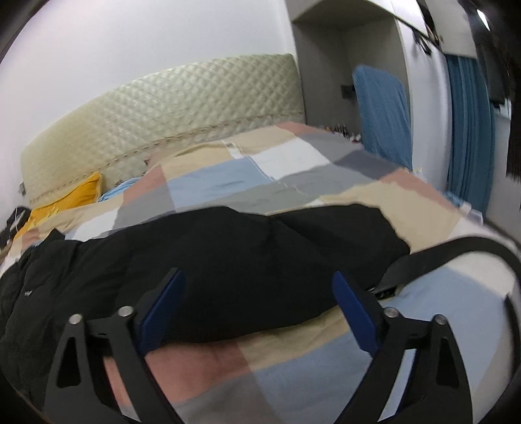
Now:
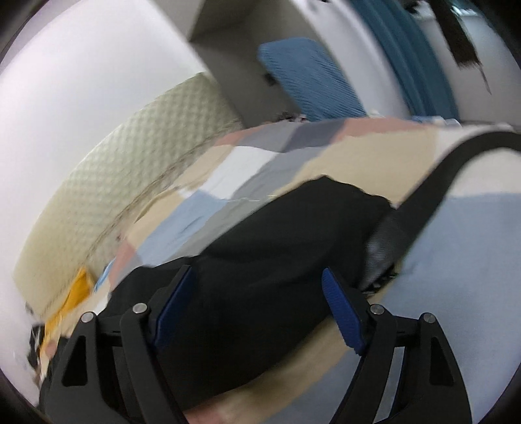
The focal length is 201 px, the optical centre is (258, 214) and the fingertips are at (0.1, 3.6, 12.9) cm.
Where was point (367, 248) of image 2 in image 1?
[386, 270]
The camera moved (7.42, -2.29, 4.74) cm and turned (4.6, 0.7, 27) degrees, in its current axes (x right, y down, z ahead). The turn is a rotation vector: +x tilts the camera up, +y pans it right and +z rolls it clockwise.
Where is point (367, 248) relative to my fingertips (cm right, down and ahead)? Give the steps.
Match in image 1: (386, 270)
Lens distortion: too large to triangulate
Depth ≈ 13.4 cm
Right of the camera ≈ 8.2 cm
Down from the camera ≈ 2.6 cm
From the fingertips = (right, down, depth) − fingertips = (8.2, 2.6, 13.4) − (0.1, 3.6, 12.9) = (8.1, -1.0, 0.5) cm
Would the fingertips close on that exact spot? no
